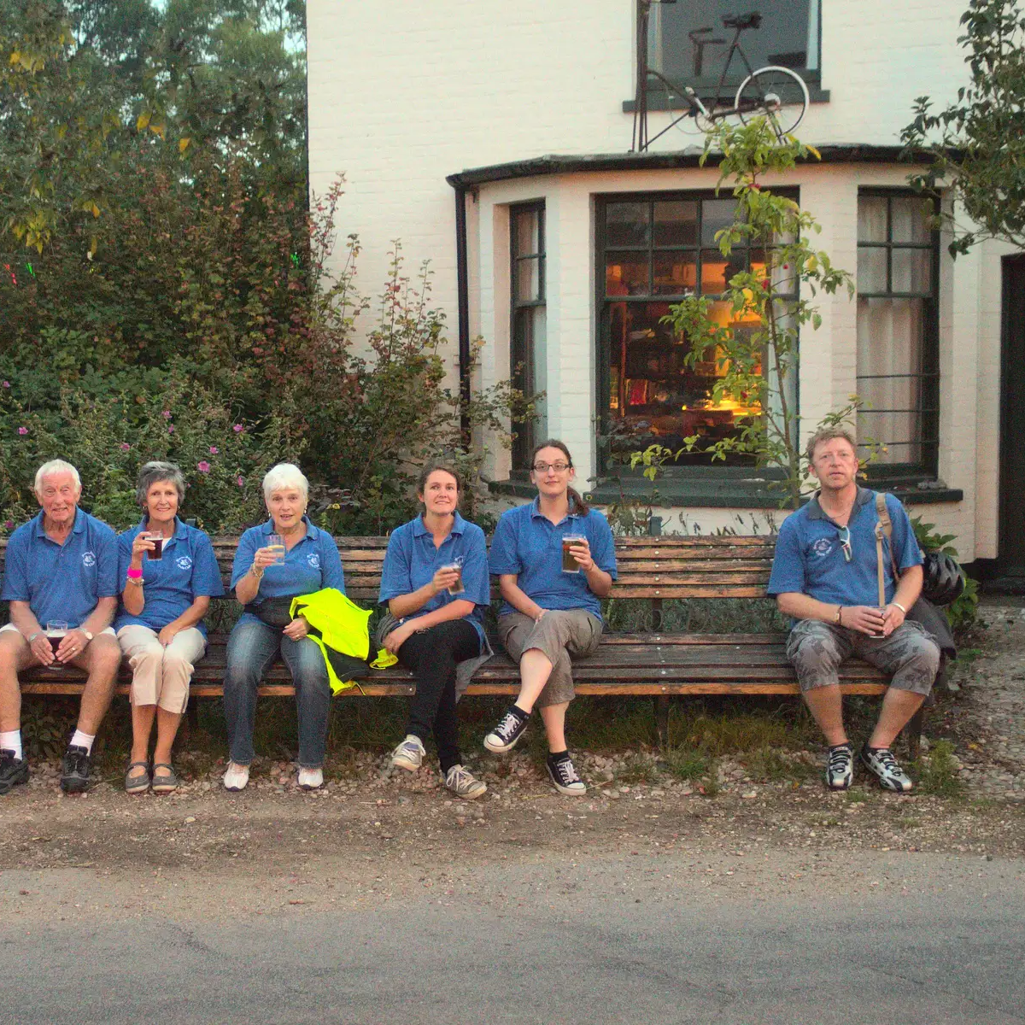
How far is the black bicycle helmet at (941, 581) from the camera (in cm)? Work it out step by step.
Opposite edges: (940, 552), (940, 604)
Real size ≈ 22.6 cm
Apparent size = 604 - 552 = 52 px
Focal length ≈ 1420 px
Distance from the camera = focal length · real size / apparent size = 1420 · 22.6 / 52 = 617.2 cm
